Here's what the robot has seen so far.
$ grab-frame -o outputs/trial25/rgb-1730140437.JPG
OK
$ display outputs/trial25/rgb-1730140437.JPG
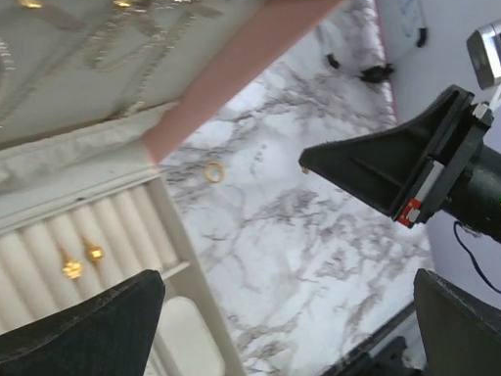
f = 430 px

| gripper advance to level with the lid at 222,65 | 111 millimetres. |
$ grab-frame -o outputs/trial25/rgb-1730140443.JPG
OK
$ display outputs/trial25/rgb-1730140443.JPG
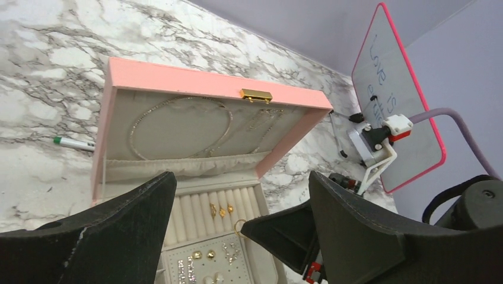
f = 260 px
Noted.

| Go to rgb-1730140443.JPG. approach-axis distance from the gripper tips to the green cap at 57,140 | 139 millimetres. |
